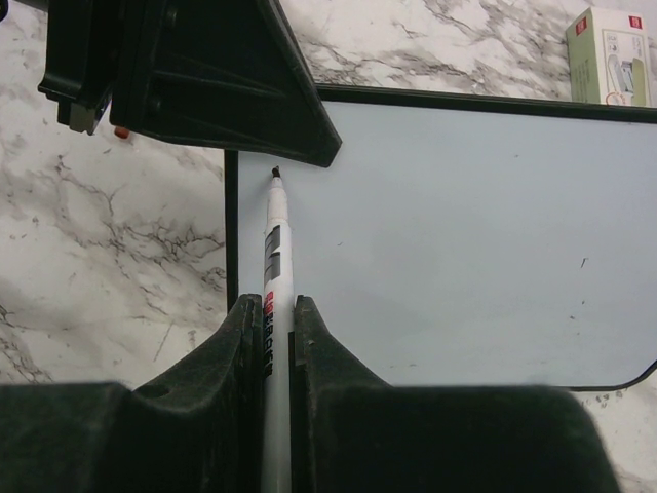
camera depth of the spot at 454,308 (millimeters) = 267
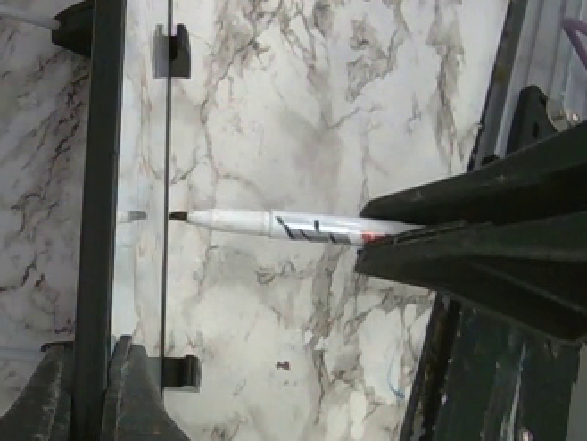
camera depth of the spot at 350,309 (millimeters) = 452
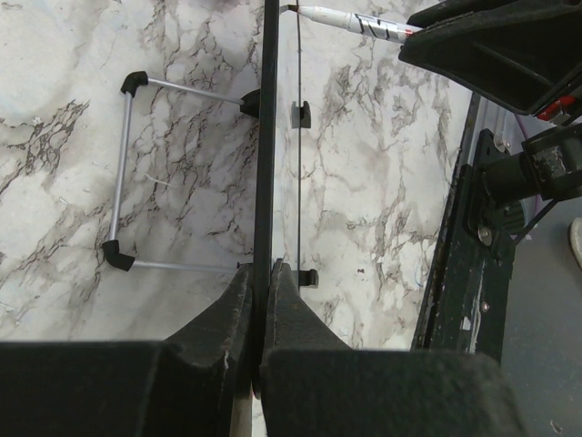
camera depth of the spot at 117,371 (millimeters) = 33
